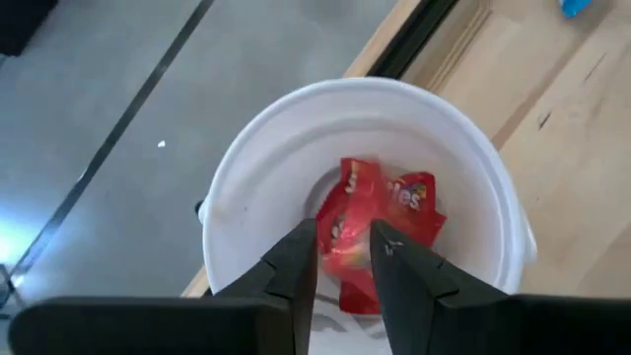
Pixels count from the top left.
A straight line from the white cup at pixel (246, 169) to the spot at (280, 259) would be 4.3 inches long.
Looking at the white cup at pixel (246, 169) and the spot at (176, 304), what sits nearer the lens is the spot at (176, 304).
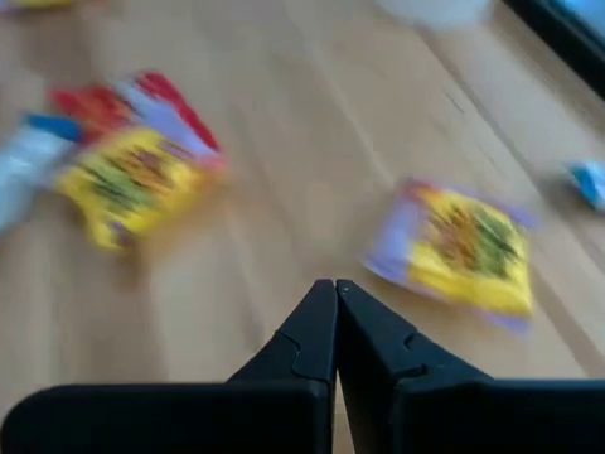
A straight line from the yellow packet at pixel (468, 247) to the spot at (553, 202) would be 3.3 inches long.
Looking at the spot at (553, 202) and the yellow packet at pixel (468, 247), what sits nearer the lens is the yellow packet at pixel (468, 247).
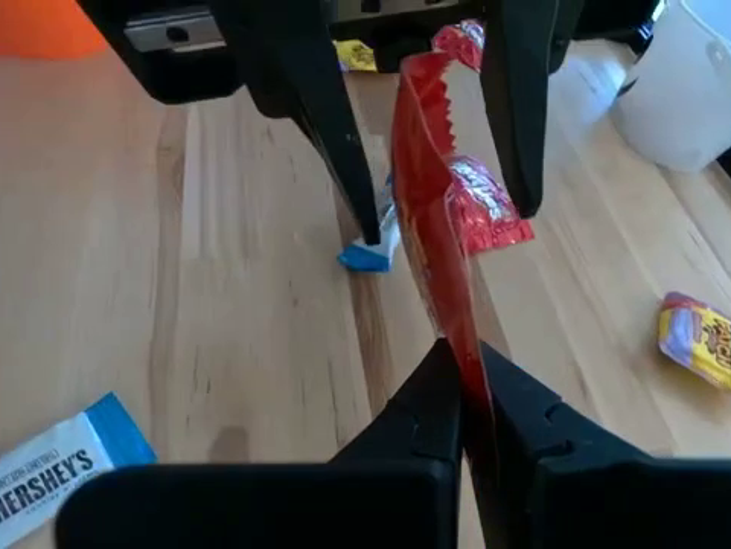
A straight line from the spot at (582, 229) to the red candy packet at pixel (433, 200) would be 12.1 inches long.
Looking at the red candy packet at pixel (433, 200) and the spot at (282, 104), what sits nearer the lens is the red candy packet at pixel (433, 200).
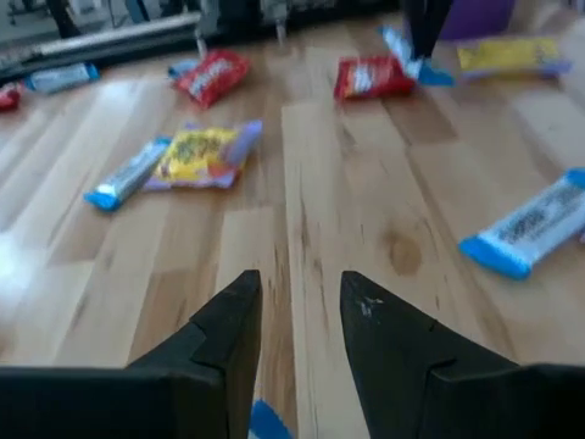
A straight line from the spot at (422, 284) to the blue scrap at pixel (266, 420) would be 4.2 inches long.
Looking at the spot at (411, 285) and the blue scrap at pixel (266, 420), what sits nearer the lens is the blue scrap at pixel (266, 420).
